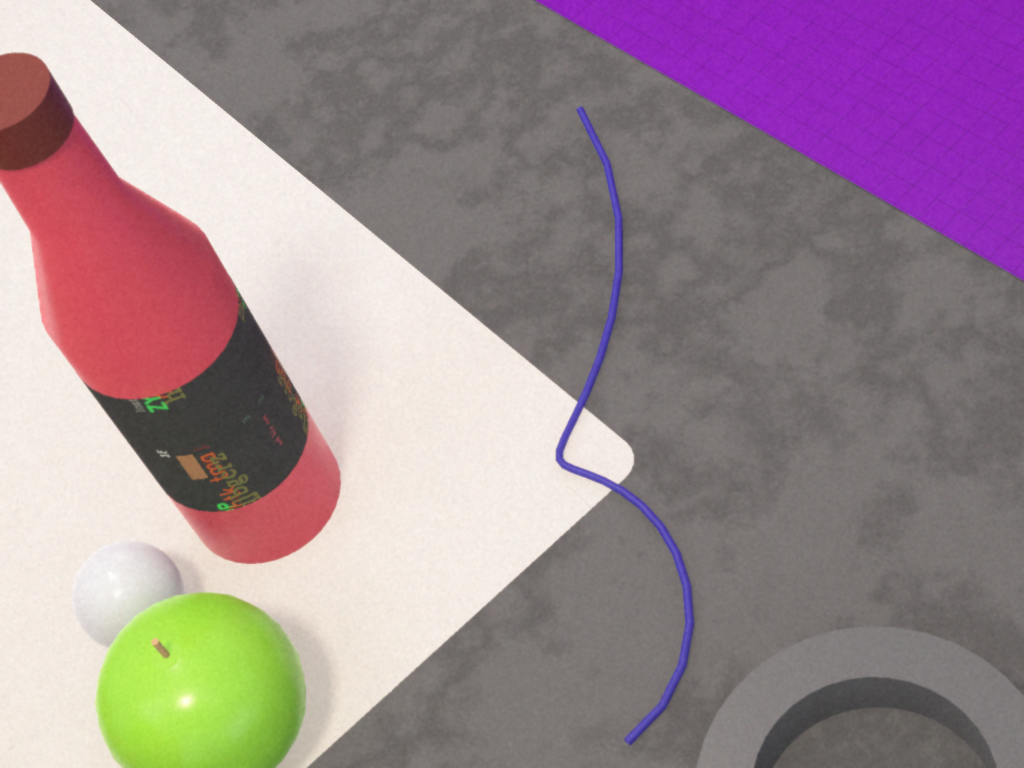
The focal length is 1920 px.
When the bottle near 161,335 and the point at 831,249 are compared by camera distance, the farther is the point at 831,249.
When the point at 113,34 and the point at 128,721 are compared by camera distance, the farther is the point at 113,34.
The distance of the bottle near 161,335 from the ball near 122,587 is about 11.8cm.
